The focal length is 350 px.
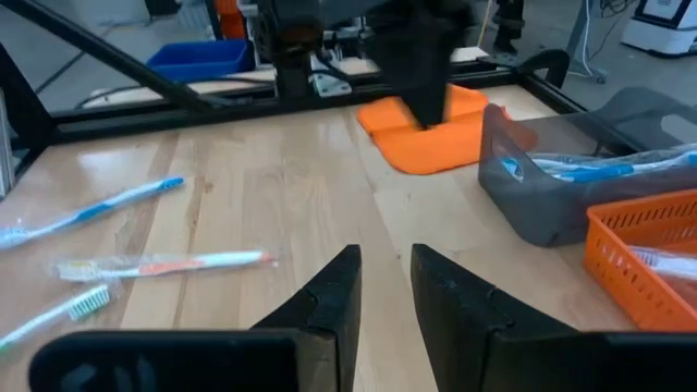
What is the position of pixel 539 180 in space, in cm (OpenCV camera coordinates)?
(15.3, -1.4, 28.3)

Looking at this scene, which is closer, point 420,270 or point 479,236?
point 420,270

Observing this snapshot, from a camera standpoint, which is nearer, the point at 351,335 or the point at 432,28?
the point at 351,335

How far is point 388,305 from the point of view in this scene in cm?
28.2

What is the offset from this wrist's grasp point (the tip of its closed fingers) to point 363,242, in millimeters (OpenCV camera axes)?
(2, 24, 225)

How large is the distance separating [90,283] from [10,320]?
5.8cm

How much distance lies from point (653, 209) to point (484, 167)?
144mm

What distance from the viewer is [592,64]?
2629 mm

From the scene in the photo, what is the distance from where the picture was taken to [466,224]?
346mm

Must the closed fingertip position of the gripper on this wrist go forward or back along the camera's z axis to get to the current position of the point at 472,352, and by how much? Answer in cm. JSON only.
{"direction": "back", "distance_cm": 4.5}

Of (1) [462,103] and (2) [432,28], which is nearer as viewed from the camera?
(2) [432,28]

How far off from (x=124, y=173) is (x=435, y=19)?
0.404 metres

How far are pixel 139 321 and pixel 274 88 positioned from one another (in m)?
0.372

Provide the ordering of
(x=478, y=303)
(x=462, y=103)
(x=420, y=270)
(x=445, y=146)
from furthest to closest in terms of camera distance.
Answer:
(x=462, y=103)
(x=445, y=146)
(x=420, y=270)
(x=478, y=303)

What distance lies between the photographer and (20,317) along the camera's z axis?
28.7cm

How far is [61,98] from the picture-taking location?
2.479 metres

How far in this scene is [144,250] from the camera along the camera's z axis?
1.107ft

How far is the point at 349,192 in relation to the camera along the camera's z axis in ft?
1.282

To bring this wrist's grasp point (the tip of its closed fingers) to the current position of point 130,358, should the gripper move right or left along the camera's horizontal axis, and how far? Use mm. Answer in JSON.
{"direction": "left", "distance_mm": 33}

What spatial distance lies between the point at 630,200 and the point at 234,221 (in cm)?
35.3

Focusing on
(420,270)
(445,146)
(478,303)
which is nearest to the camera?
(478,303)

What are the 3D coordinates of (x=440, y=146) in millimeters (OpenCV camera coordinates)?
(114, -64, 443)

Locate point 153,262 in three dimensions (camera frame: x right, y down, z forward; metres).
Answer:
(-0.183, 0.061, 0.324)

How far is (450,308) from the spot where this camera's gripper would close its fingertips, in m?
0.037

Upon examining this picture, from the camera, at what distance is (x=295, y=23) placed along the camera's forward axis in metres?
0.448

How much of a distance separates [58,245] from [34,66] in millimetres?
3776

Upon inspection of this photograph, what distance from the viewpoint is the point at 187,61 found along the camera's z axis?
2.182m
